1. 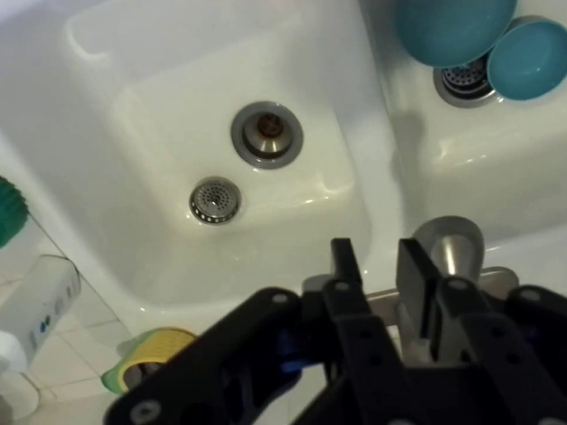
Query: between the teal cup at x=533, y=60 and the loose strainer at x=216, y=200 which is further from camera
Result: loose strainer
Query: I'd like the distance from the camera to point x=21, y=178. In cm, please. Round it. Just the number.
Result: 52
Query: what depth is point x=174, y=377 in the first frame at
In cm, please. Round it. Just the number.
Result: 9
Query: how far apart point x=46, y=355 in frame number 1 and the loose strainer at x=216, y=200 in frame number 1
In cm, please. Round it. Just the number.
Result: 37
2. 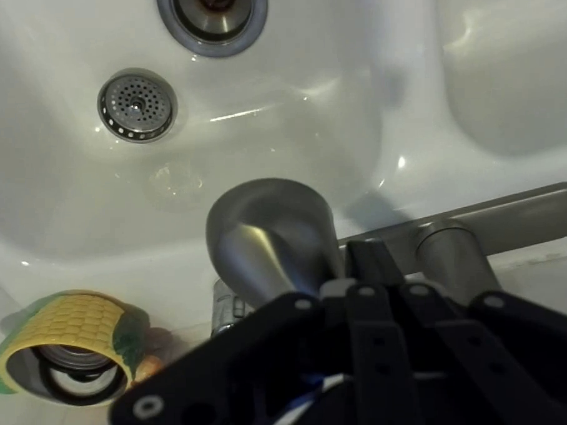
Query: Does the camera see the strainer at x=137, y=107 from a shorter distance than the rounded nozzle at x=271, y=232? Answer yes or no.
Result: no
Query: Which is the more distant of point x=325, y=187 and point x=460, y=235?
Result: point x=325, y=187
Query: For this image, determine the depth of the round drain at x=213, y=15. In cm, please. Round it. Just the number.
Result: 49
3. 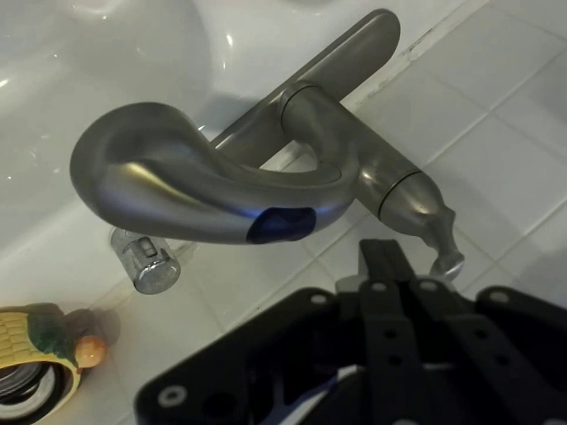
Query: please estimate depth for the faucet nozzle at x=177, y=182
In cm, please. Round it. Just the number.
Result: 16
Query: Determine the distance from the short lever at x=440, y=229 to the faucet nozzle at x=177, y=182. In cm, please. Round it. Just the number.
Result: 21
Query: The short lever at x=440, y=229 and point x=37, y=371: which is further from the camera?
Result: point x=37, y=371
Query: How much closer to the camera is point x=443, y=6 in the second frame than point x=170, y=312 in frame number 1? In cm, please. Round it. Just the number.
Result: 13
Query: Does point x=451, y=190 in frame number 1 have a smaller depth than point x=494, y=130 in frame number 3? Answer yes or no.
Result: no
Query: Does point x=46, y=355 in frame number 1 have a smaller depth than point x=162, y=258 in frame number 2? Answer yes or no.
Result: no
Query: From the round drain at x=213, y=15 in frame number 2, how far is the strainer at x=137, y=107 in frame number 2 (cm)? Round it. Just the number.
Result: 13
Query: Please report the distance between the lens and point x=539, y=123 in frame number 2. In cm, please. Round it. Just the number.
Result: 42
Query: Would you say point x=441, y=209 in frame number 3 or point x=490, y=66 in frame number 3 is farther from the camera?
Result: point x=490, y=66 in frame number 3
